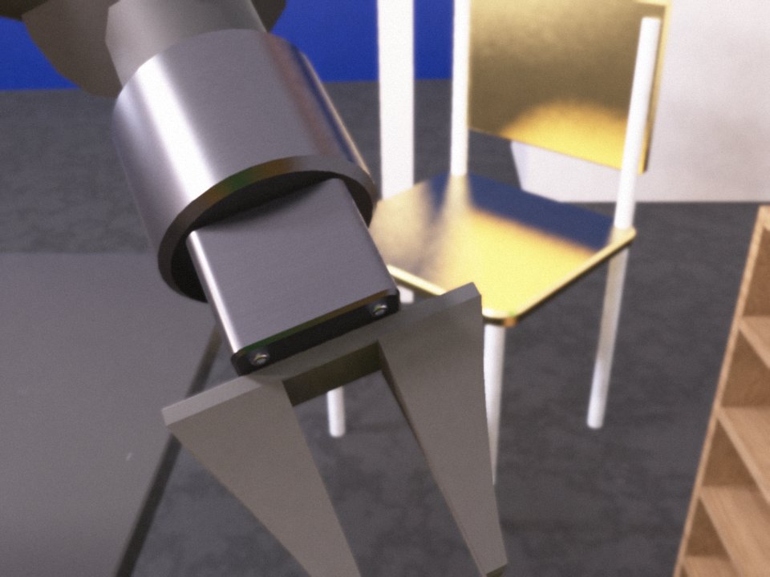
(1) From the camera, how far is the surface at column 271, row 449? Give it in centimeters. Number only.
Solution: 21.0
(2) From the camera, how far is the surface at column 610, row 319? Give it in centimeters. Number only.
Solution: 155.4
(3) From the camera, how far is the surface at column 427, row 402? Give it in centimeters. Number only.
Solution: 21.5
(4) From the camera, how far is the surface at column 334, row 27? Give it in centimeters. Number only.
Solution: 377.8
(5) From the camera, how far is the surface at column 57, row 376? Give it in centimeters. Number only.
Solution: 70.5
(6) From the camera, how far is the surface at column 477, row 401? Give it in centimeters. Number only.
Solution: 21.6
